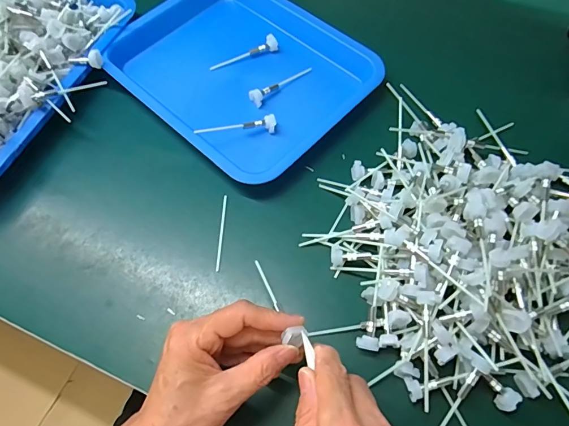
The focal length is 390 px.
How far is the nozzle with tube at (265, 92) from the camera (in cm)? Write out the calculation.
Edge pixels: (255, 106), (310, 67)
Actual span ≈ 7.8 cm
Span in pixels = sqrt((310 - 255)^2 + (106 - 67)^2) = 67 px
Depth = focal length * actual span / span in pixels = 390 * 7.8 / 67 = 45.4 cm
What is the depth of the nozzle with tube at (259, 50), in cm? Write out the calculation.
Edge pixels: (210, 70), (273, 35)
Actual span ≈ 8.9 cm
Span in pixels = sqrt((273 - 210)^2 + (70 - 35)^2) = 72 px
Depth = focal length * actual span / span in pixels = 390 * 8.9 / 72 = 48.2 cm
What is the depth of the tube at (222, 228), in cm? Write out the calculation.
Edge pixels: (225, 194), (217, 272)
Actual span ≈ 7.6 cm
Span in pixels = sqrt((225 - 217)^2 + (272 - 194)^2) = 78 px
Depth = focal length * actual span / span in pixels = 390 * 7.6 / 78 = 38.0 cm
